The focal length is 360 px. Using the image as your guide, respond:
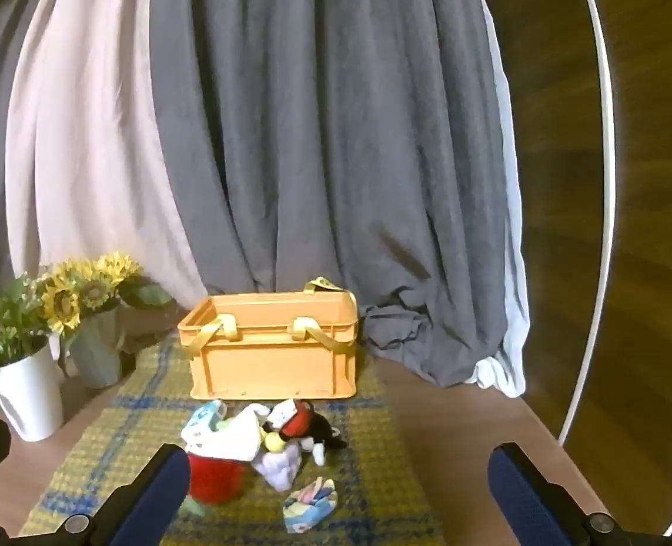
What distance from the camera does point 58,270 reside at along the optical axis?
1.778 feet

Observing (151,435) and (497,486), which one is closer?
(497,486)

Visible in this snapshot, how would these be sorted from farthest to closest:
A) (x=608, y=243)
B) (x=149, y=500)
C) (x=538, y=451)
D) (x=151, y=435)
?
(x=151, y=435), (x=538, y=451), (x=608, y=243), (x=149, y=500)

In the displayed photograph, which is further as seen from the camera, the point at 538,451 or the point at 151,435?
the point at 151,435

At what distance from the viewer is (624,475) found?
0.281 meters

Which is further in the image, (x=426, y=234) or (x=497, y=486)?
(x=426, y=234)

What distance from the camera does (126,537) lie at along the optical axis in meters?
0.053

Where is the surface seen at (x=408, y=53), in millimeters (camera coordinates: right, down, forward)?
(126, -406, 564)

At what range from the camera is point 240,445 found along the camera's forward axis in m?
0.353

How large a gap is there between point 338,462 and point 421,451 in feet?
0.389

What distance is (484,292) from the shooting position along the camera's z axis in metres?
0.578

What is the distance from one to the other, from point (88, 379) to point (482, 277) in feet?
2.562

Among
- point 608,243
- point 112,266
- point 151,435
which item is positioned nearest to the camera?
point 608,243

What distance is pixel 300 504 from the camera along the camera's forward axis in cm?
31.6

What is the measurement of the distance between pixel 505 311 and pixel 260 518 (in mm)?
502

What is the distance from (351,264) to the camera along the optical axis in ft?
2.497

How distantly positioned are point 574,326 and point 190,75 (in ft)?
2.591

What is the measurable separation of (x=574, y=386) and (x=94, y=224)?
96.3cm

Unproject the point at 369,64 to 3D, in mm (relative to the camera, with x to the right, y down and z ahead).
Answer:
(57, -379, 573)

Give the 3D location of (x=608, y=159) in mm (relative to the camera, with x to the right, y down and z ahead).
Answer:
(339, -164, 351)

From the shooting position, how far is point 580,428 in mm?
392

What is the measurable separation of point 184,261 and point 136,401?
345 millimetres

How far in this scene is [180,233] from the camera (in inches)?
31.00
